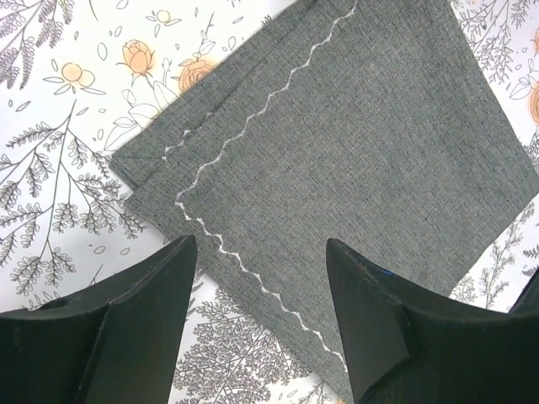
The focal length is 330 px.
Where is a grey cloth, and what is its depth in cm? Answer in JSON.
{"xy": [384, 149], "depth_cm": 25.1}
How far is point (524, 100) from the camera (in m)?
0.289
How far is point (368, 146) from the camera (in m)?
0.248
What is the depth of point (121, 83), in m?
0.198
